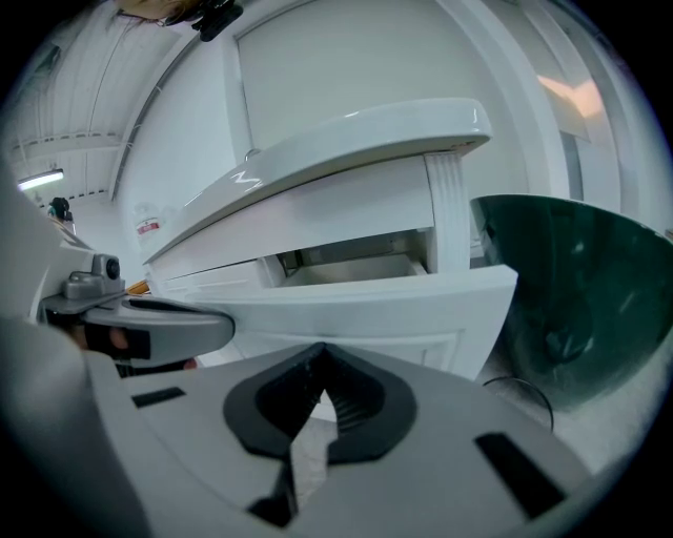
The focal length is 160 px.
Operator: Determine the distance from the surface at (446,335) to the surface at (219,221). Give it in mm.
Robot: 346
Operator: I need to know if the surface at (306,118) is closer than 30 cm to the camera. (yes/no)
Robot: no
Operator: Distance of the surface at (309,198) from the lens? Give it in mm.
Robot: 199
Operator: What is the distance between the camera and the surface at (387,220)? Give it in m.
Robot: 0.19
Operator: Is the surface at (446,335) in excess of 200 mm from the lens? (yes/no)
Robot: no
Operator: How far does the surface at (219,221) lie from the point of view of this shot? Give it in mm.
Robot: 250
